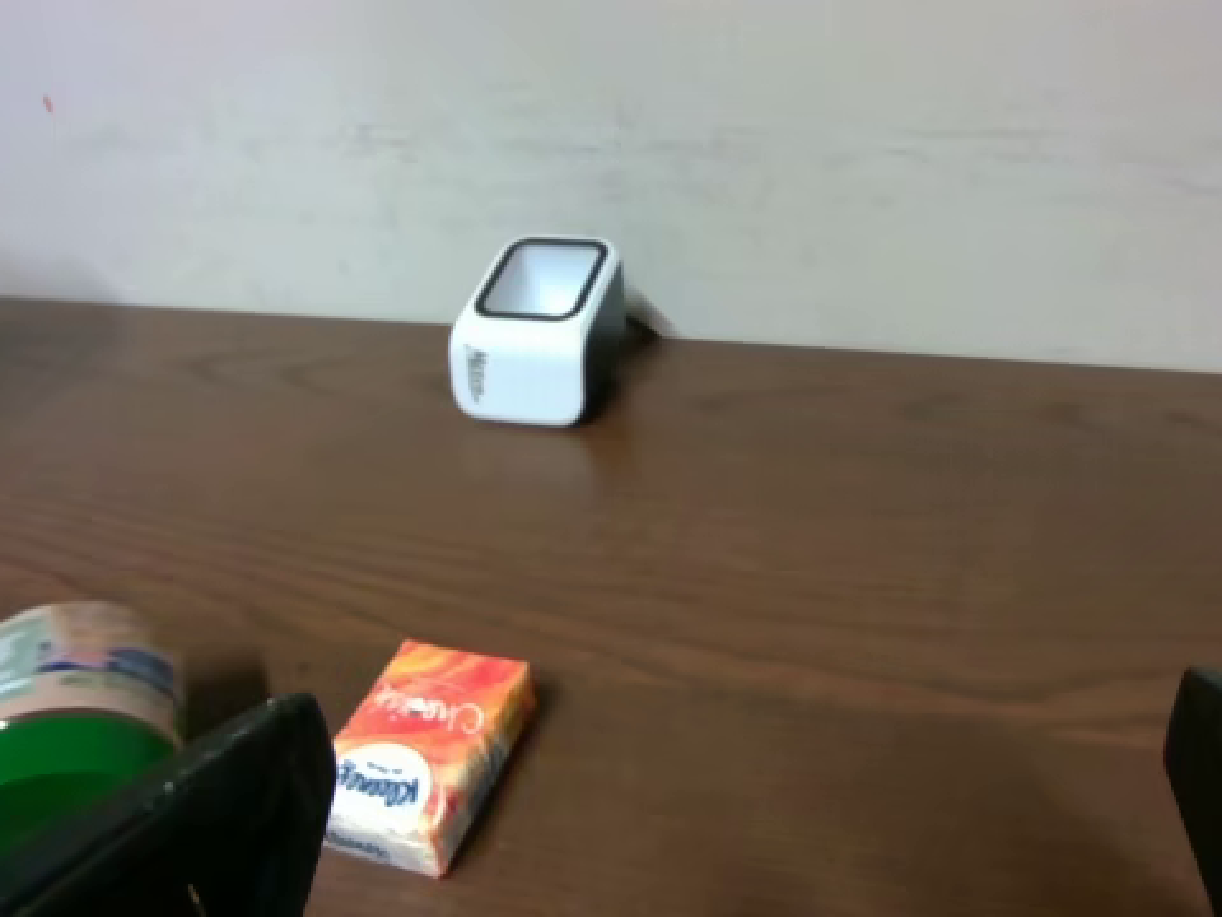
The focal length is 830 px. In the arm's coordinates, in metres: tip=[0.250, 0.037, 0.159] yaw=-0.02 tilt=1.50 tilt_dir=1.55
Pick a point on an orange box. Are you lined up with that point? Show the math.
Orange box: at (428, 734)
Spot straight below the gripper: below the image
Error right in the image ≈ -0.106 m
Error up in the image ≈ 0.128 m
Image right, in the arm's axes = (cos(yaw), sin(yaw)) = (cos(-0.02), sin(-0.02)) = (1.000, -0.020)
Image up, in the arm's axes = (-sin(yaw), cos(yaw)) = (0.020, 1.000)
Move = error right · image right + error up · image up = -0.106 · (1.000, -0.020) + 0.128 · (0.020, 1.000) = (-0.103, 0.130) m
New position = tip + move = (0.250, 0.037) + (-0.103, 0.130) = (0.147, 0.167) m
Distance to move = √((-0.103)² + 0.130²) = 0.166 m
Lined up (within 0.02 m)? 0.166 ≥ 0.02, so no
